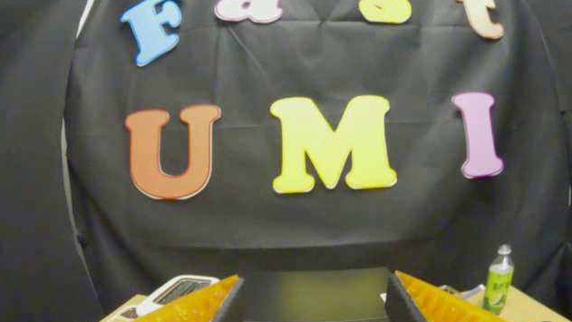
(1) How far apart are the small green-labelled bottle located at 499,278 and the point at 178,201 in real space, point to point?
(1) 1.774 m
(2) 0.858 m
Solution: 2
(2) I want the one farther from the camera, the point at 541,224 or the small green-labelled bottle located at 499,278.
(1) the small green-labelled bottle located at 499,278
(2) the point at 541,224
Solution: 2
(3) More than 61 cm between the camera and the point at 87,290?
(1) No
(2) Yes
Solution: 2
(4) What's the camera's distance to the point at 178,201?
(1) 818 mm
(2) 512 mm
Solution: 1
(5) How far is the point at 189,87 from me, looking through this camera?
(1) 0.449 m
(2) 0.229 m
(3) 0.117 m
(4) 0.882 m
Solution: 4
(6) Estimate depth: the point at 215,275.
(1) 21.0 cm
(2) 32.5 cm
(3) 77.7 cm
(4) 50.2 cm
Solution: 3
